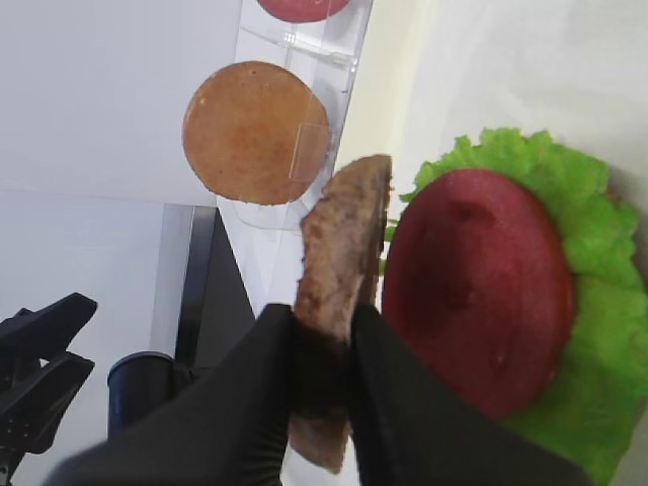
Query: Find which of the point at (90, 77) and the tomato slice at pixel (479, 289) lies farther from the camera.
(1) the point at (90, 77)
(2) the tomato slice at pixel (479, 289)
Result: 1
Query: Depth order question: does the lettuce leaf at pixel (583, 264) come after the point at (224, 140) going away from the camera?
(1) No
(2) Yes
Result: 1
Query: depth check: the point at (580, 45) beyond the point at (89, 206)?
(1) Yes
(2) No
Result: 2
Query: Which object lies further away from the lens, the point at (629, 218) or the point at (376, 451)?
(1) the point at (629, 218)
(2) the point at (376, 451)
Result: 1
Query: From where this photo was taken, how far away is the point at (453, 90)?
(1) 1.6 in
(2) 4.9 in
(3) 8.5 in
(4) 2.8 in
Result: 3
